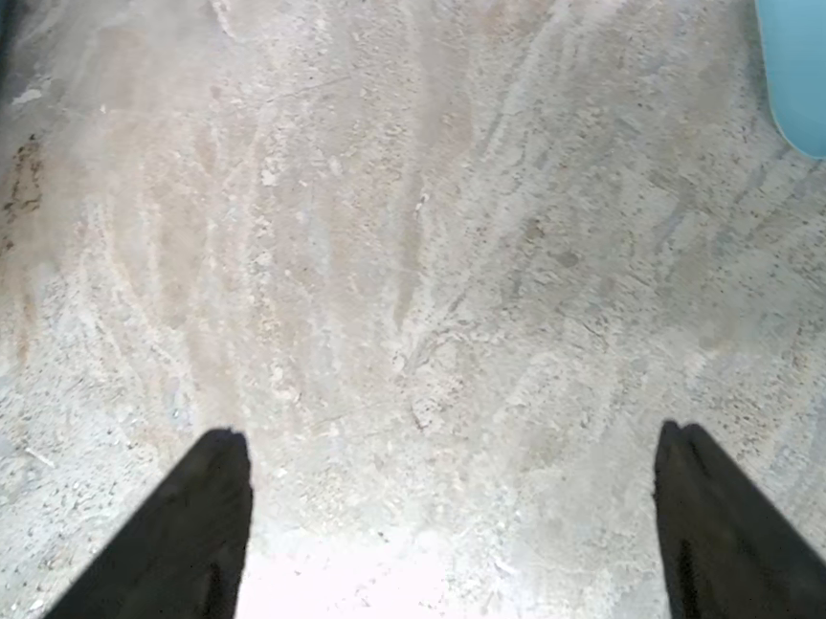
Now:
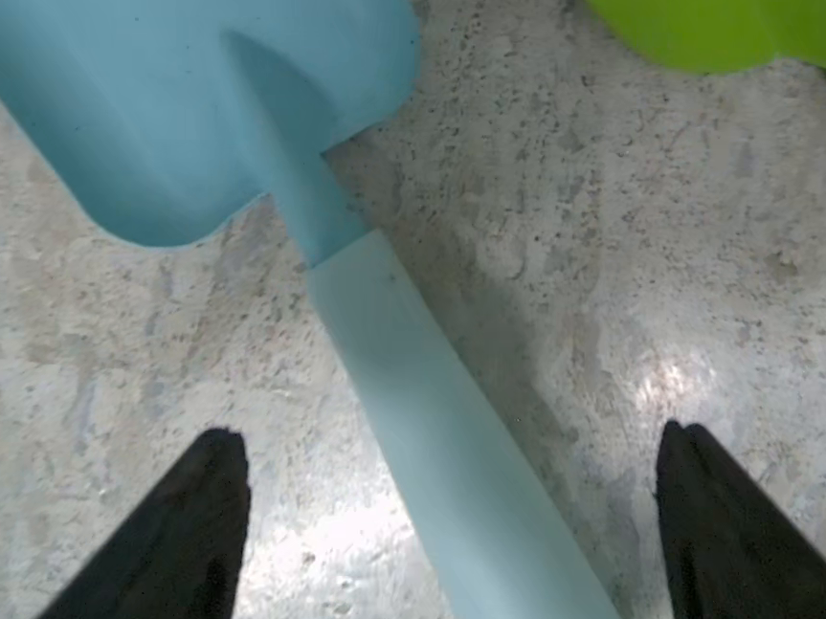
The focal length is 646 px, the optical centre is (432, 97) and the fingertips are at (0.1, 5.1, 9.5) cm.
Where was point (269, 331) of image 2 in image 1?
[818, 240]
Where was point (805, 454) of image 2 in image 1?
out of view
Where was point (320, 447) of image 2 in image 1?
[825, 333]
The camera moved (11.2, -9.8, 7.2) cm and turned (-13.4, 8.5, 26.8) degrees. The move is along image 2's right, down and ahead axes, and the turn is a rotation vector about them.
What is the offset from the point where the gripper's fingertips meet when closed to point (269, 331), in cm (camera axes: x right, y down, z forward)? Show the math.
Match in image 1: (818, 240)
Lens distortion: small
Corrected for the turn = (818, 240) rotated by (13.4, -8.5, -26.8) degrees = (690, -67)
Parallax in x = 690 - 269 = 421 px
Pixels from centre = 690 - 432 = 258 px
Depth = (focal length × move right - pixels from centre × move ahead) / parallax = (646 × 11.2 - 258 × 7.2) / 421 = (7235.2 - 1857.6) / 421 = 5377.6 / 421 = 12.8 cm
Right of the camera ≈ -3.3 cm
Down from the camera ≈ 4.3 cm
Offset = (right, down, depth) - fingertips = (-3.3, 4.3, 12.8) - (0.1, 5.1, 9.5) = (-3.4, -0.8, 3.3) cm
Between the fingers? no
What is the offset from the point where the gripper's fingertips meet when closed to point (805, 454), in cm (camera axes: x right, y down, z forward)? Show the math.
Match in image 1: out of view, so can't triangulate
Depth by eye ≈ 12.8 cm
Right of the camera ≈ 7.4 cm
Down from the camera ≈ 6.6 cm
Offset = (right, down, depth) - fingertips = (7.4, 6.6, 12.8) - (0.1, 5.1, 9.5) = (7.3, 1.5, 3.3) cm
Between the fingers? no
